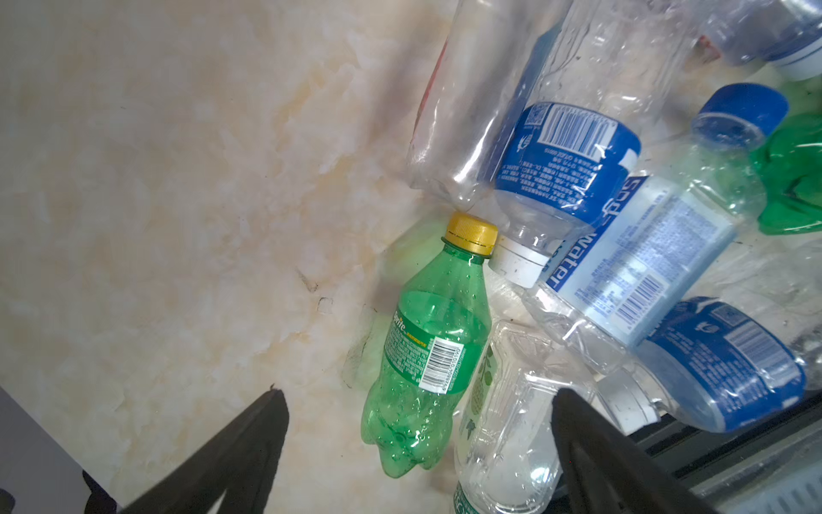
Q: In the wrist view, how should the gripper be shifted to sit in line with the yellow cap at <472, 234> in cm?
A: right by 3.4 centimeters, then up by 1.9 centimeters
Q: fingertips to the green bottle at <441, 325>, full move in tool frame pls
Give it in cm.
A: right by 1.6 centimeters, then down by 2.2 centimeters, then forward by 6.3 centimeters
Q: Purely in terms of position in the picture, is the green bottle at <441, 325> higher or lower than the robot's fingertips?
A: higher
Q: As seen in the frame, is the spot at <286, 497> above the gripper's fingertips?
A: no
